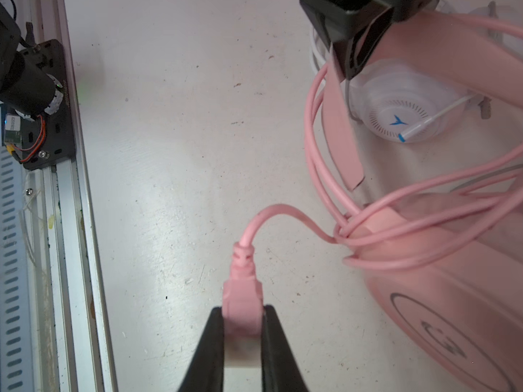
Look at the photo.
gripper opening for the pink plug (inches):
0.6
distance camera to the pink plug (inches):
3.4
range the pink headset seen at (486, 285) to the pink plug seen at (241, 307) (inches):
3.5
